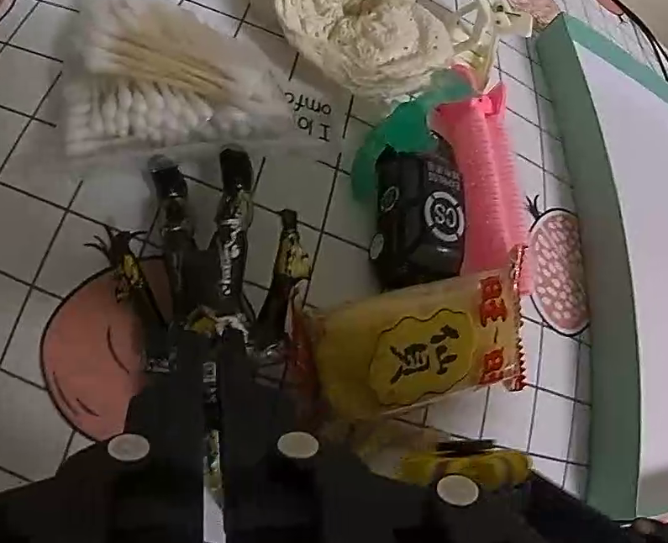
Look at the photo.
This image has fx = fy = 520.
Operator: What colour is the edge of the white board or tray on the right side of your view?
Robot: Pale green
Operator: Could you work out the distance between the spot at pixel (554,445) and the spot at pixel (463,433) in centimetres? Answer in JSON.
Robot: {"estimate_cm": 5.6}
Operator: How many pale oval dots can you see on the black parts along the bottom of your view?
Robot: There are three pale oval dots.
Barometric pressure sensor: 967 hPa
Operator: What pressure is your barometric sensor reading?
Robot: 967 hPa
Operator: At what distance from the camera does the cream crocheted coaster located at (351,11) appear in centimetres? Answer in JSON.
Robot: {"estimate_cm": 19.6}
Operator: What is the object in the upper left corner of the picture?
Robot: It is a clear plastic bag of cotton swabs.
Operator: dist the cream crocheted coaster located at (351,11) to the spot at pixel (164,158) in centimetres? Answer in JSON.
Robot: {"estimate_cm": 10.4}
